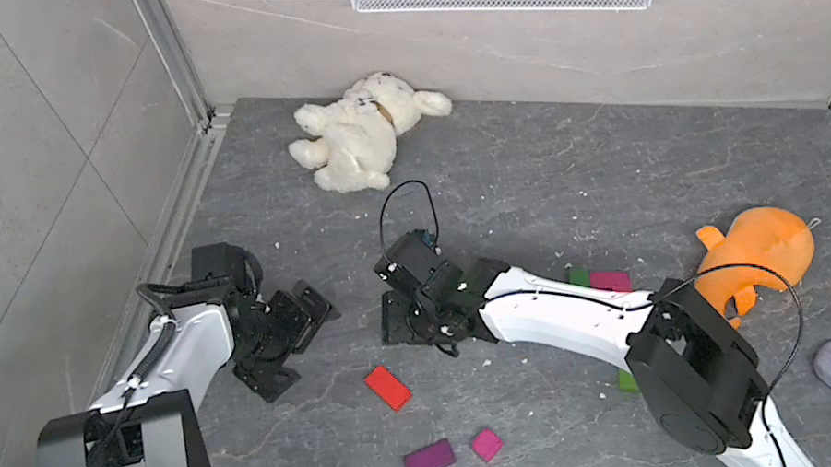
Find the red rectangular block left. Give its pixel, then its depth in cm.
(396, 393), 89.6 cm
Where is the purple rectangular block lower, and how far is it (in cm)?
(428, 459), 84.3 cm
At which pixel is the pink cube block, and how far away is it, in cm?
(487, 444), 85.1 cm
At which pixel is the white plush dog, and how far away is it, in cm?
(350, 144), 104.6 cm
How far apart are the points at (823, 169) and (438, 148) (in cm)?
66.1
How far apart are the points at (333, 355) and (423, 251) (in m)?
0.282
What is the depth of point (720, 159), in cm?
115.9
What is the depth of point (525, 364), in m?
0.924
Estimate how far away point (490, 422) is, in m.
0.876
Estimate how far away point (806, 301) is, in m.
0.988
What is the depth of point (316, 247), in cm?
104.9
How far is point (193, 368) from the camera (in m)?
0.541
